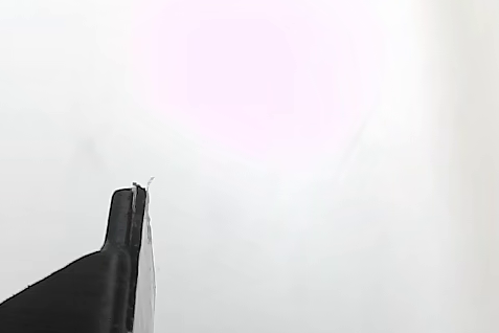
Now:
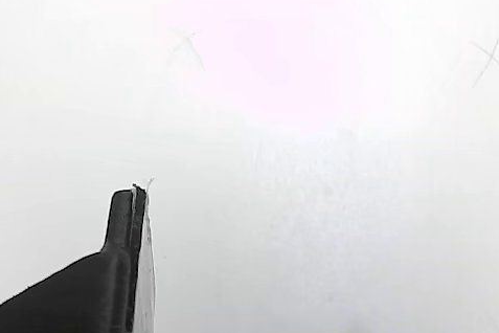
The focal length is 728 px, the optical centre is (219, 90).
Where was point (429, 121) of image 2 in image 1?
[297, 199]
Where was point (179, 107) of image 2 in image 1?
[82, 198]
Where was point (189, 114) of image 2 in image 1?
[91, 204]
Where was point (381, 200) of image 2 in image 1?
[254, 268]
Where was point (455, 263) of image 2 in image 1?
[323, 318]
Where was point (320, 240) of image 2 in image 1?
[203, 303]
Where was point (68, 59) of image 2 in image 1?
out of view
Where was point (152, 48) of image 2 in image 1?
[58, 149]
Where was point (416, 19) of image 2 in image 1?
[286, 107]
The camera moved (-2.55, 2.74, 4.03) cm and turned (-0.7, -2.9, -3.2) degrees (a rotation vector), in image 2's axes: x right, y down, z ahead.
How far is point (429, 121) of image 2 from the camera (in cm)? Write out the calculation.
Same point in image 1: (297, 199)
Lens distortion: too large to triangulate
Depth by eye ≈ 21.1 cm
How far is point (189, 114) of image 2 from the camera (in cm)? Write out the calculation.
Same point in image 1: (91, 204)
Lens distortion: small
Corrected for the turn = (91, 204) rotated by (0.7, 2.9, 3.2) degrees = (123, 188)
Shift in y = 188 − 114 = 74 px
Pixels from centre = 188 − 90 = 98 px
Depth = (focal length × move down − pixels from centre × move ahead) / shift = (728 × 2.74 − 98 × 4.03) / 74 = (1994.72 − 394.94) / 74 = 1599.78 / 74 = 21.6 cm
